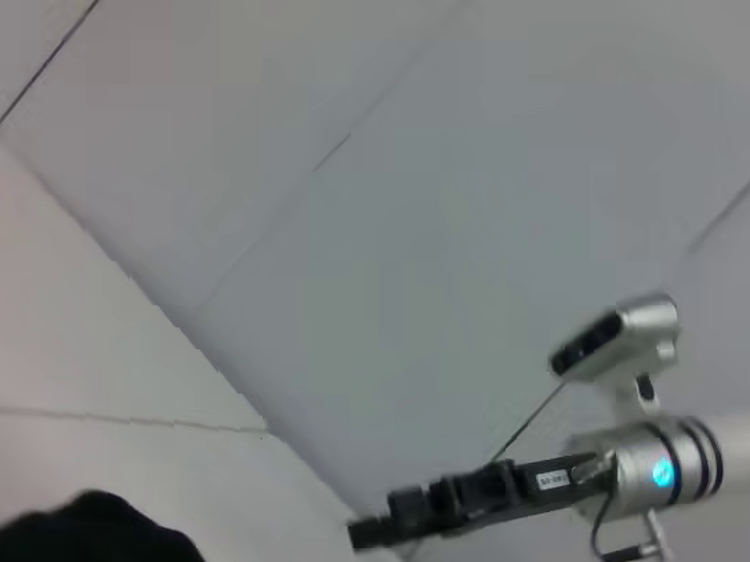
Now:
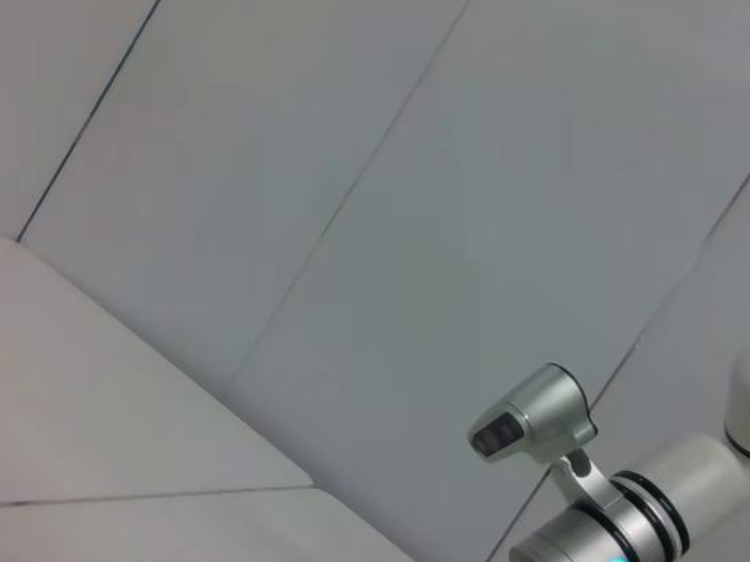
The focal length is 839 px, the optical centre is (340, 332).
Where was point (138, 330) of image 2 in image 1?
[109, 244]
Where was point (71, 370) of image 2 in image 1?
[32, 273]
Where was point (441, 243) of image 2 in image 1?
[437, 203]
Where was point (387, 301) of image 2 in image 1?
[372, 254]
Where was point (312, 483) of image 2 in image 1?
[266, 428]
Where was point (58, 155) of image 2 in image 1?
[50, 46]
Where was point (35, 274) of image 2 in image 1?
[7, 167]
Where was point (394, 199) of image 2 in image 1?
[396, 150]
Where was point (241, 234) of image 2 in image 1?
[230, 160]
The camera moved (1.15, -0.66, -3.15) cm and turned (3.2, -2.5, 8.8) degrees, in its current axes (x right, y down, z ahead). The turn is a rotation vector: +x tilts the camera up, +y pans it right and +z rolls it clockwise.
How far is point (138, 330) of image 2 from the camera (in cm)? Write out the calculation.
In image 1: (109, 244)
Lens distortion: small
Corrected for the turn = (109, 244) rotated by (-3.2, 2.5, -8.8) degrees = (141, 325)
Disparity in y = 325 - 330 = -5 px, too small to triangulate
Depth ≈ 106.5 cm
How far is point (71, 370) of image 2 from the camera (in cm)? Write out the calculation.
In image 1: (32, 273)
Lens distortion: small
Corrected for the turn = (32, 273) rotated by (-3.2, 2.5, -8.8) degrees = (71, 365)
Disparity in y = 365 - 370 = -5 px, too small to triangulate
Depth ≈ 80.3 cm
